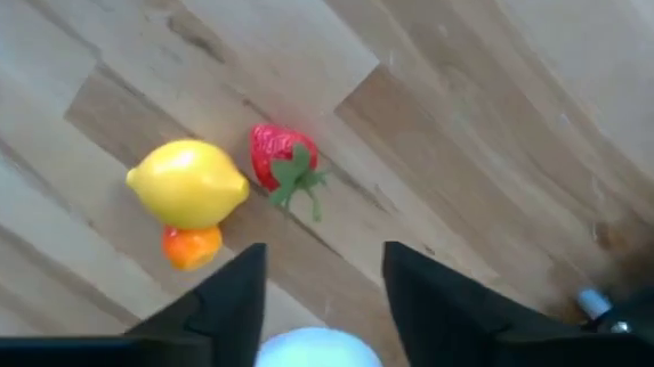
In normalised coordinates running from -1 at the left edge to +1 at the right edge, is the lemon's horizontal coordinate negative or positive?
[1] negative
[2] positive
[1] negative
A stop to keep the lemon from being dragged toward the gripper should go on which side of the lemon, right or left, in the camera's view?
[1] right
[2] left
[1] right
